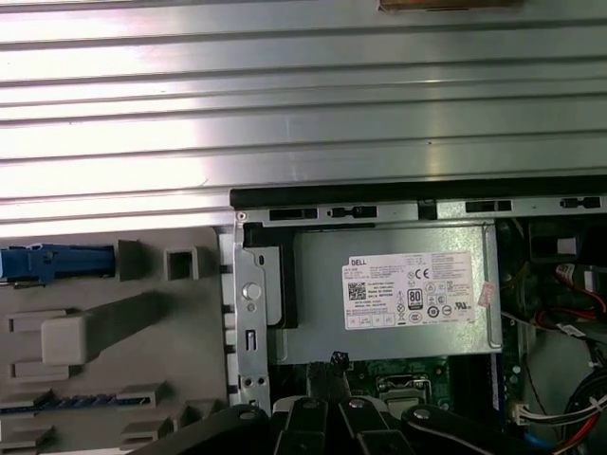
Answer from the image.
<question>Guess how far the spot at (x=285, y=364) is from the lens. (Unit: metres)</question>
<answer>0.218</answer>
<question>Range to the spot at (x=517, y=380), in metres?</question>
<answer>0.350</answer>
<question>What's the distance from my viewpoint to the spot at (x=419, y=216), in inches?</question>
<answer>8.4</answer>
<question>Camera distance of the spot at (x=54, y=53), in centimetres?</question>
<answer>37.9</answer>
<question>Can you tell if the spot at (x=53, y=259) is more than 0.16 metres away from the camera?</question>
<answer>yes</answer>
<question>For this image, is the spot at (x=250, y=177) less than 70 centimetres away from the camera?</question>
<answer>yes</answer>
